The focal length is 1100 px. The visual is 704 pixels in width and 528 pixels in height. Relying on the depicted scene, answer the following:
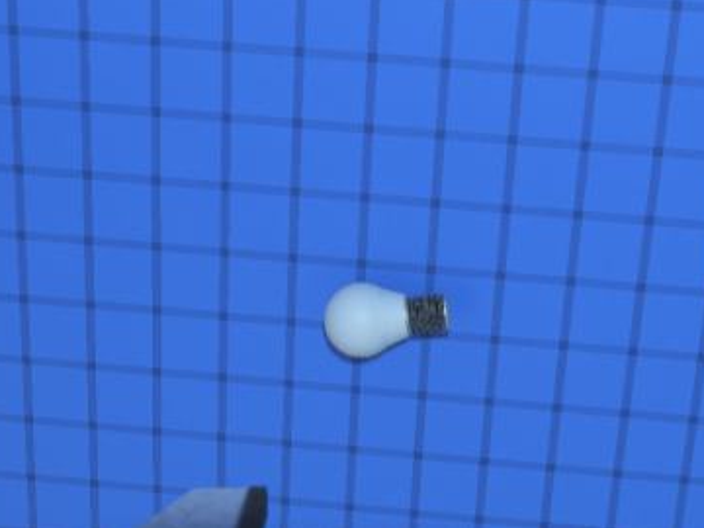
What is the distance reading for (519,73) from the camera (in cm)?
29.7

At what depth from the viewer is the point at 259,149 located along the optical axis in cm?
31.5

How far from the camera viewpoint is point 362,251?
322mm

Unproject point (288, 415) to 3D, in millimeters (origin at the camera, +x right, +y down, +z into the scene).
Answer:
(-19, 46, 343)

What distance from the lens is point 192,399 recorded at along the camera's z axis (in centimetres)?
34.6

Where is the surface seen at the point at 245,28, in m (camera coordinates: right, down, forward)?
(-0.030, -0.065, 0.303)

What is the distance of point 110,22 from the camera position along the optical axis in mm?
308

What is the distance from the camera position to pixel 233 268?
1.079 feet

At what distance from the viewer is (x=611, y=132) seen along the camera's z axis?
0.30 meters

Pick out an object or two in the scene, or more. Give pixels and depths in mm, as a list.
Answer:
- bulb [382,317]: 308 mm

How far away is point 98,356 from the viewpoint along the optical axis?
345mm
